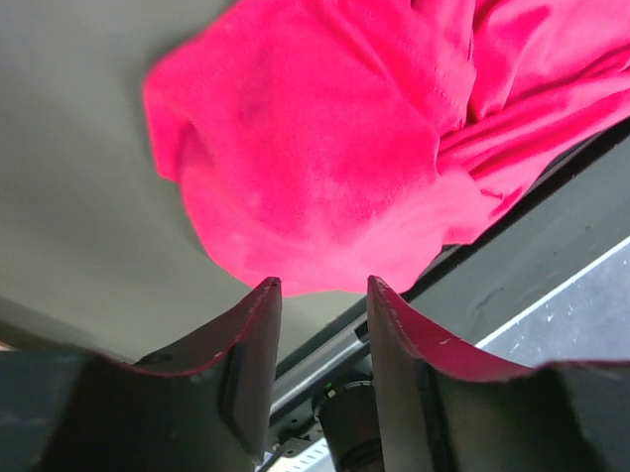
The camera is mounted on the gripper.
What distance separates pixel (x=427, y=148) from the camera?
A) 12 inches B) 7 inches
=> B
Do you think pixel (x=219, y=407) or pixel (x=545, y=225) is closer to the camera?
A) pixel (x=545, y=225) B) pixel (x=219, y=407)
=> B
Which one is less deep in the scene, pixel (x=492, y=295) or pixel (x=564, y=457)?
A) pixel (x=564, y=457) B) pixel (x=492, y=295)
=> A
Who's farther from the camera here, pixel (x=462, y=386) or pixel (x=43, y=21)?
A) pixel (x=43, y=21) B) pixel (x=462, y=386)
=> A
